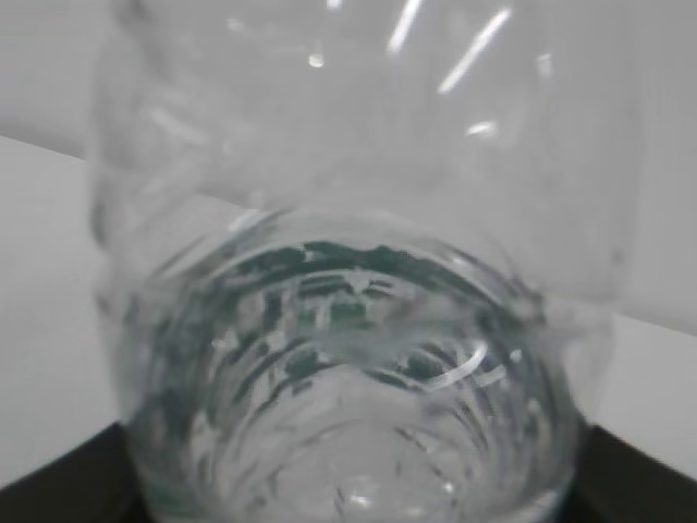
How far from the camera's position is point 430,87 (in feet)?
1.17

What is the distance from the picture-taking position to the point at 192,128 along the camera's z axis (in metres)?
0.37

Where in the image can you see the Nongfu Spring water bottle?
[359, 272]

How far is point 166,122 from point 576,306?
1.100 feet

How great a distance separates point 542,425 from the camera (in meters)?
0.08

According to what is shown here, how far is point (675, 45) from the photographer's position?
1.133 feet

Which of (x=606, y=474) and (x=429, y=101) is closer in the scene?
(x=606, y=474)

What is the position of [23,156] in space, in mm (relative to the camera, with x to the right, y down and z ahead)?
(-337, -88, 555)

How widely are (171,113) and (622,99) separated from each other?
310 mm

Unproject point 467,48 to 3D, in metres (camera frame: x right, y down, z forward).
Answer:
(0.075, -0.125, 0.347)

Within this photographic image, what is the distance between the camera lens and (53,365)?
0.32 m

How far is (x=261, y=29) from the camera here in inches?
13.70

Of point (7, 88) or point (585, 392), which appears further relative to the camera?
point (7, 88)

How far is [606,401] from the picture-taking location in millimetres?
340

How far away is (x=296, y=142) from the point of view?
375 millimetres

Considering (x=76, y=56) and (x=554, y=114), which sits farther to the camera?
(x=76, y=56)

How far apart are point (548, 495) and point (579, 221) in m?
0.37

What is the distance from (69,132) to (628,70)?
1.741 ft
